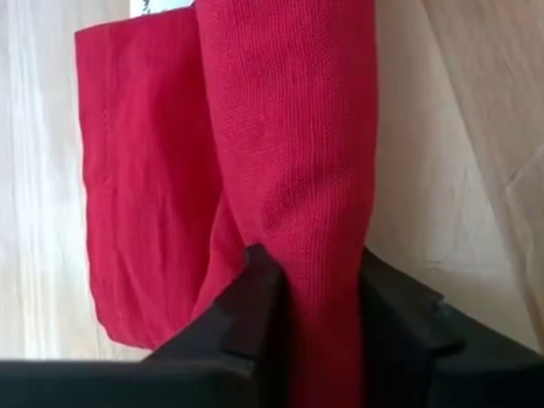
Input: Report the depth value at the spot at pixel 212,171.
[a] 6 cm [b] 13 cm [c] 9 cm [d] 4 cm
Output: [b]
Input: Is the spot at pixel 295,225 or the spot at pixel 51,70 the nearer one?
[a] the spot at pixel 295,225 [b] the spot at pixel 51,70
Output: [a]
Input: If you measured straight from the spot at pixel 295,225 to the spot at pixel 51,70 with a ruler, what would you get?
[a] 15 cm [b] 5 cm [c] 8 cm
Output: [a]
